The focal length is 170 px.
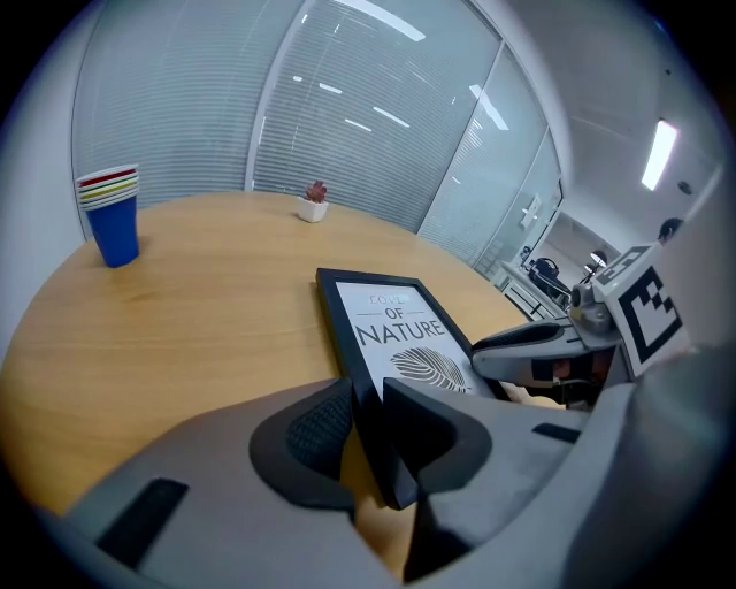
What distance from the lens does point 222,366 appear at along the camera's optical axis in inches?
3.57

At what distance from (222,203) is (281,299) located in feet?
1.225

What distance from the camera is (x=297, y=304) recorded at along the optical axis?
160 mm

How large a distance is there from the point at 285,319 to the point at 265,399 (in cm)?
8.3

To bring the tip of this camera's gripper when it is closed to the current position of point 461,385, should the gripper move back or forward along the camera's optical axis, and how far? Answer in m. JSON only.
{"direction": "forward", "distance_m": 0.028}

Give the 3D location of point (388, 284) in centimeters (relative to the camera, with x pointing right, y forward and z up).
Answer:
(2.4, 20.0, 1.3)

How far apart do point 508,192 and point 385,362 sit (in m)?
2.149

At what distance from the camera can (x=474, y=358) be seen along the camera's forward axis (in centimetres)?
15.0

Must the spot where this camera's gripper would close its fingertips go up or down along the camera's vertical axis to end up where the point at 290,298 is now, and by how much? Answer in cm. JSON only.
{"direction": "up", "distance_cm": 5.1}

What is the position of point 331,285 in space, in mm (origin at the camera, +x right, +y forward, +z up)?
(-33, 160, 9)

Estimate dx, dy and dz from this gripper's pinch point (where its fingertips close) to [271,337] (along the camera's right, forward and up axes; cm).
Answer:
(-8.2, 1.3, 2.1)

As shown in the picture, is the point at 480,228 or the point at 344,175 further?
the point at 480,228

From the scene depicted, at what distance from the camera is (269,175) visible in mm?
660

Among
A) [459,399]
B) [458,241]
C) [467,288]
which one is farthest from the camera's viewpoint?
[458,241]

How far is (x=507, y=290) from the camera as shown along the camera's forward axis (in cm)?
321.6

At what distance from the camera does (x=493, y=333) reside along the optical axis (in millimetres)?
257

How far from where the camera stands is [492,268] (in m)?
2.176

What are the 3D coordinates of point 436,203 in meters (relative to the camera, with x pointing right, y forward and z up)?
(0.499, 1.118, 0.670)

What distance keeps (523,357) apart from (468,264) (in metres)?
2.066

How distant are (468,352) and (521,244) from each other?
3.150m

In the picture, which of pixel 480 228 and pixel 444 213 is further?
pixel 480 228

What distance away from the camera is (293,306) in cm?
15.6

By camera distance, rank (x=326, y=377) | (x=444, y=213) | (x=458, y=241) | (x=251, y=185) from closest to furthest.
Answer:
(x=326, y=377)
(x=251, y=185)
(x=444, y=213)
(x=458, y=241)

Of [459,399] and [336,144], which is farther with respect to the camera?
[336,144]

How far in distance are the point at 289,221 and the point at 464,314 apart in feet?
1.247

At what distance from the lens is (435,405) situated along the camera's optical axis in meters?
0.064

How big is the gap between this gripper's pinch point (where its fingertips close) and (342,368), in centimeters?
2.7
